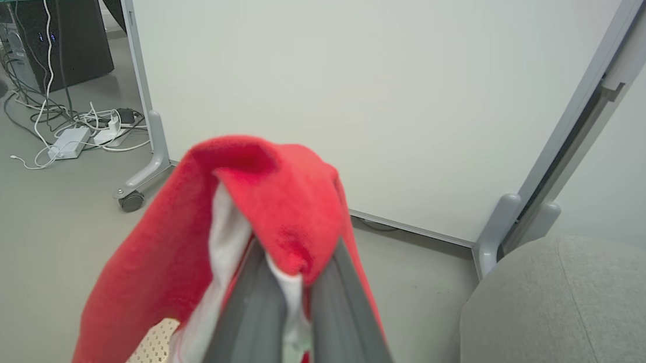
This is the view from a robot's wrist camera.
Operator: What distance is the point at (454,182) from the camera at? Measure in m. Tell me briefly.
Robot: Seen from the camera, the point at (454,182) lies at a depth of 0.669m.
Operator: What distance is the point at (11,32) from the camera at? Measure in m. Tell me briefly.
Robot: Seen from the camera, the point at (11,32) lies at a depth of 1.155m.
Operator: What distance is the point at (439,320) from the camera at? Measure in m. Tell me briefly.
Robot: Seen from the camera, the point at (439,320) lies at a depth of 0.647m.
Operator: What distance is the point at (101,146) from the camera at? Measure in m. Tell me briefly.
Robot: Seen from the camera, the point at (101,146) lies at a depth of 1.033m.
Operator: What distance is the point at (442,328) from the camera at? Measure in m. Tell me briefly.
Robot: Seen from the camera, the point at (442,328) lies at a depth of 0.630m.
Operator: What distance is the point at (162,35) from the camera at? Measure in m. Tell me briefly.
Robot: Seen from the camera, the point at (162,35) lies at a depth of 0.655m.
